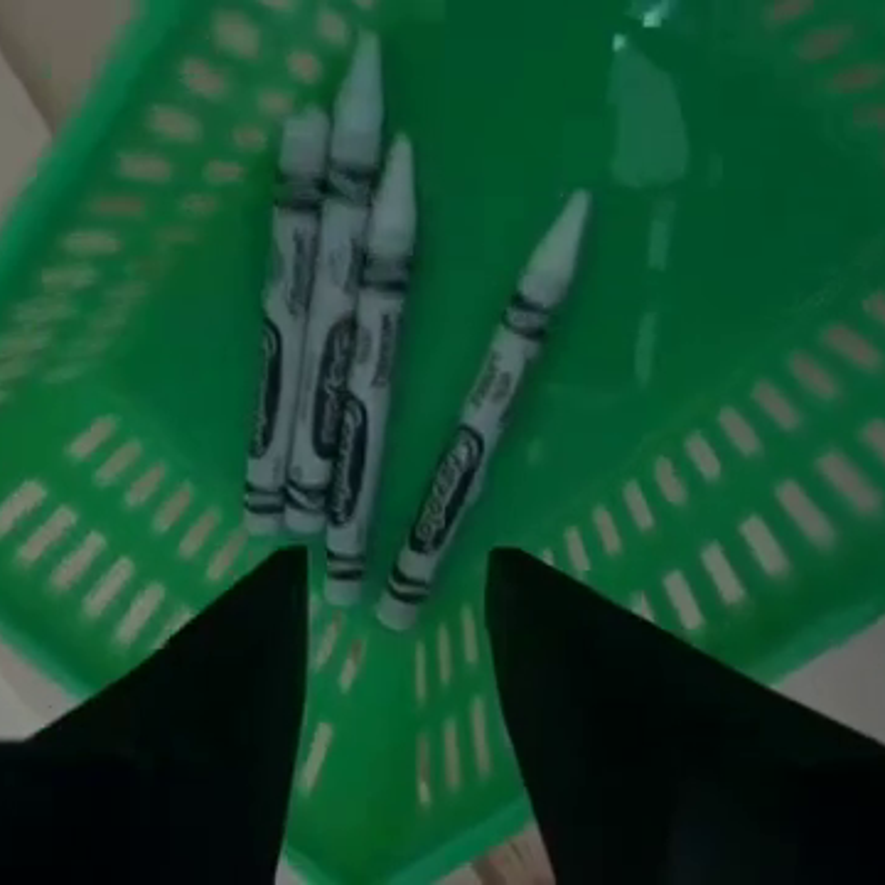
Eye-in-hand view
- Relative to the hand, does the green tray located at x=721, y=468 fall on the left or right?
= right
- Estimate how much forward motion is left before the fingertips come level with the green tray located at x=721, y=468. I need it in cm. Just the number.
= 3.4
